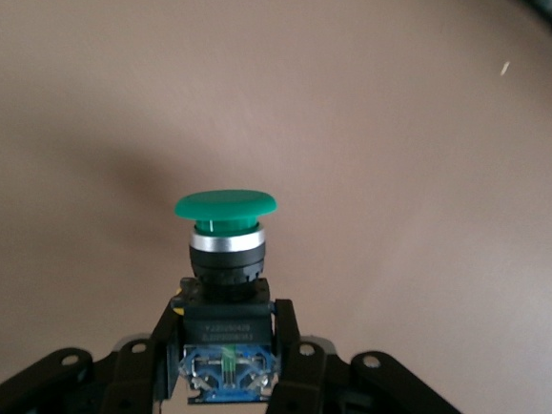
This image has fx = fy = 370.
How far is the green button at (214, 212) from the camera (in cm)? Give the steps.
Real size ≈ 3.6 cm
Edges: (175, 212), (271, 212)
Size in the image = 271 - 175 = 96 px
Depth = focal length · real size / size in the image = 370 · 3.6 / 96 = 13.9 cm
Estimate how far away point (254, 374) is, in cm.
13.7
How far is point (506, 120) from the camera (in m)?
0.384
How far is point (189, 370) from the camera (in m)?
0.137
